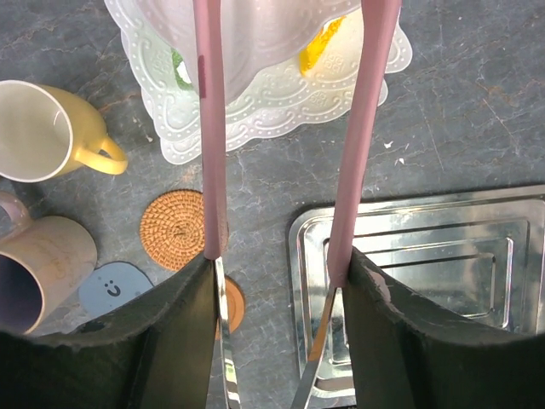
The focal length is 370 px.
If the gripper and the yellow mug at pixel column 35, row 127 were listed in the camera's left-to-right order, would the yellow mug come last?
no
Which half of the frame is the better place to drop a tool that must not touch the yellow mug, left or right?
right
